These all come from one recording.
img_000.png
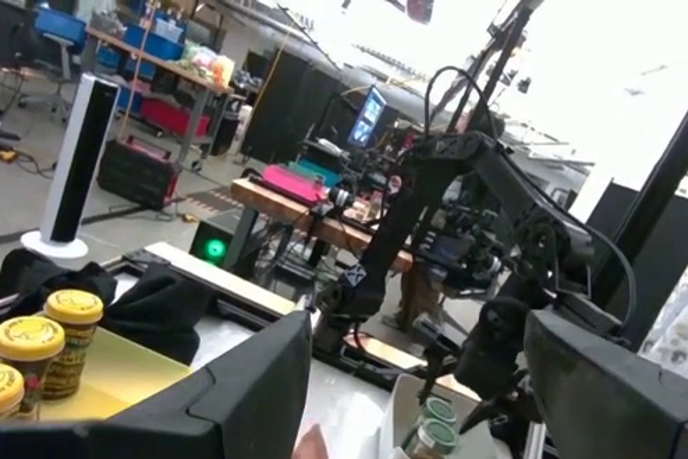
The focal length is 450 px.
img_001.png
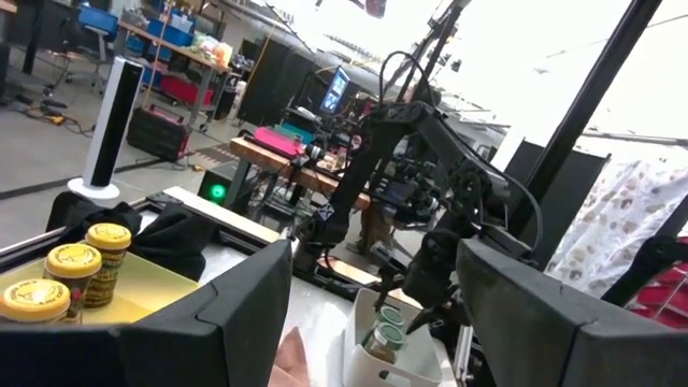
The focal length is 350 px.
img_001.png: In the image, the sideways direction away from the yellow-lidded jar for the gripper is right.
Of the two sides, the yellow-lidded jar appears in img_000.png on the left.
